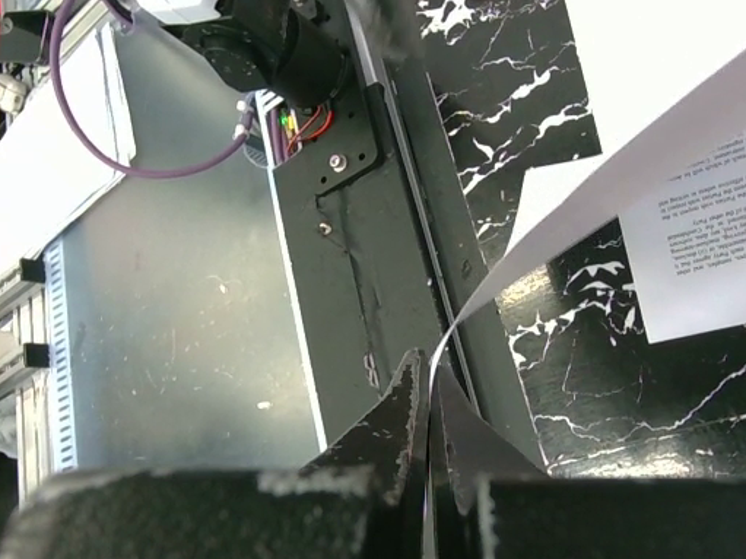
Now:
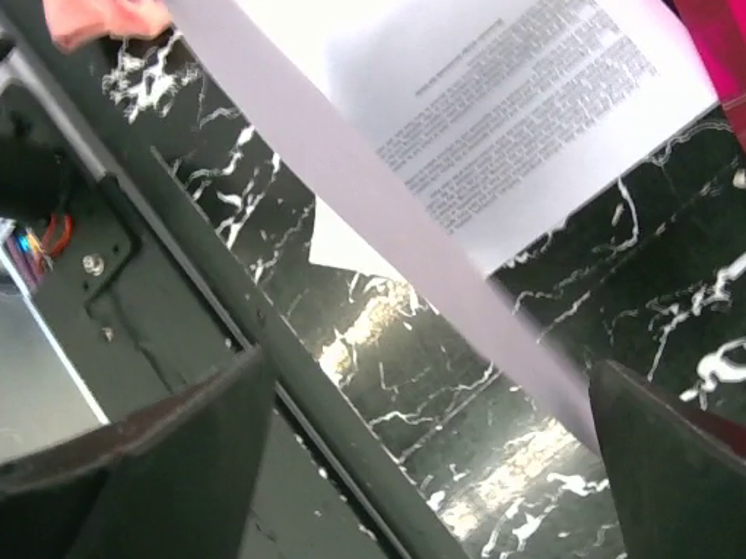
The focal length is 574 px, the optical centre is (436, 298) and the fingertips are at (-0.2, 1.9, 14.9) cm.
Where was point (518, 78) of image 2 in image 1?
out of view
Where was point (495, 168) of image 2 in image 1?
out of view
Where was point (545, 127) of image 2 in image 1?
out of view
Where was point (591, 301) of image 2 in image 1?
out of view
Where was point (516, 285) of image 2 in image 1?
out of view
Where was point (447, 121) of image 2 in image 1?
[745, 151]
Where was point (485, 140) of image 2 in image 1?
out of view
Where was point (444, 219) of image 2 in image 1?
[698, 252]
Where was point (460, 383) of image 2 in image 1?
[645, 420]
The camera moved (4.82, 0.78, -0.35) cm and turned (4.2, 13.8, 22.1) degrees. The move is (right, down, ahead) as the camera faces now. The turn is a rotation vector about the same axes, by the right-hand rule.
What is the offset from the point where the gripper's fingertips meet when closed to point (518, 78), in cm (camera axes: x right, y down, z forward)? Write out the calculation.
In image 1: out of view, so can't triangulate
Depth ~ 34.2 cm
Right of the camera = (x - centre x) * depth / focal length = (518 - 436) * 34.2 / 574 = 4.9 cm
Down from the camera = (y - centre y) * depth / focal length = (78 - 298) * 34.2 / 574 = -13.1 cm
From the fingertips = (right, down, depth) - fingertips = (4.9, -13.1, 34.2) - (-0.2, 1.9, 14.9) = (5.1, -15.0, 19.3) cm
Would the fingertips close on that exact spot? no
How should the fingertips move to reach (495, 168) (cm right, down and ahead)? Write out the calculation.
In image 1: out of view, so can't triangulate
Depth ~ 34.5 cm
Right of the camera = (x - centre x) * depth / focal length = (495 - 436) * 34.5 / 574 = 3.5 cm
Down from the camera = (y - centre y) * depth / focal length = (168 - 298) * 34.5 / 574 = -7.8 cm
From the fingertips = (right, down, depth) - fingertips = (3.5, -7.8, 34.5) - (-0.2, 1.9, 14.9) = (3.7, -9.7, 19.6) cm
Would the fingertips close on that exact spot? no
